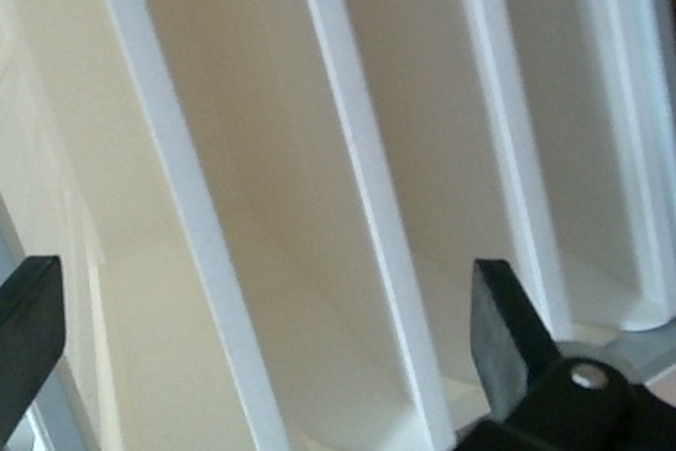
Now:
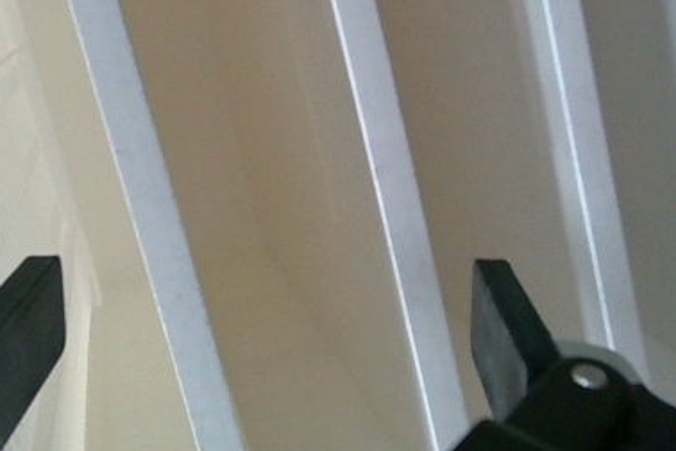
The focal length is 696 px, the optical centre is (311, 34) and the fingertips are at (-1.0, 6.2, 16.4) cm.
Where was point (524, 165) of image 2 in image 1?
[465, 125]
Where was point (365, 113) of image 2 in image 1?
[341, 97]
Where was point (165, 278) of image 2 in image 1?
[197, 228]
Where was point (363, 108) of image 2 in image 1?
[340, 93]
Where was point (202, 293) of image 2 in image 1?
[225, 237]
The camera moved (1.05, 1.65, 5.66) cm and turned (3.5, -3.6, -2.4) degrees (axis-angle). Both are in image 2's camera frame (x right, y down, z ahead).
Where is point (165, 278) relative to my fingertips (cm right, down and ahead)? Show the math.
Same point in image 1: (197, 228)
Lens distortion: small
Without the rotation = (197, 228) rotated by (-3.5, 3.6, 2.4) degrees = (231, 269)
Disparity in x = 231 - 165 = 66 px
Pixels from centre = 231 - 311 = -80 px
Depth = (focal length × move right - pixels from centre × move ahead) / disparity = (696 × 1.05 - (-80) × 5.66) / 66 = (730.8 - (-452.8)) / 66 = 1183.6 / 66 = 17.9 cm
Right of the camera = (x - centre x) × depth / focal length = (165 - 311) × 17.9 / 696 = -3.8 cm
Down from the camera = (y - centre y) × depth / focal length = (278 - 34) × 17.9 / 696 = 6.3 cm
From the fingertips = (right, down, depth) - fingertips = (-3.8, 6.3, 17.9) - (-1.0, 6.2, 16.4) = (-2.8, 0.1, 1.5) cm
If I closed now, would that point be between the fingertips? maybe
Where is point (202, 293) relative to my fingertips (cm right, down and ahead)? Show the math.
Same point in image 1: (225, 237)
Lens distortion: small
Without the rotation = (225, 237) rotated by (-3.5, 3.6, 2.4) degrees = (258, 280)
Disparity in x = 258 - 202 = 56 px
Pixels from centre = 258 - 311 = -53 px
Depth = (focal length × move right - pixels from centre × move ahead) / disparity = (696 × 1.05 - (-53) × 5.66) / 56 = (730.8 - (-299.98)) / 56 = 1030.78 / 56 = 18.4 cm
Right of the camera = (x - centre x) × depth / focal length = (202 - 311) × 18.4 / 696 = -2.9 cm
Down from the camera = (y - centre y) × depth / focal length = (293 - 34) × 18.4 / 696 = 6.8 cm
From the fingertips = (right, down, depth) - fingertips = (-2.9, 6.8, 18.4) - (-1.0, 6.2, 16.4) = (-1.9, 0.6, 2.0) cm
If I closed now, would that point be between the fingertips? no
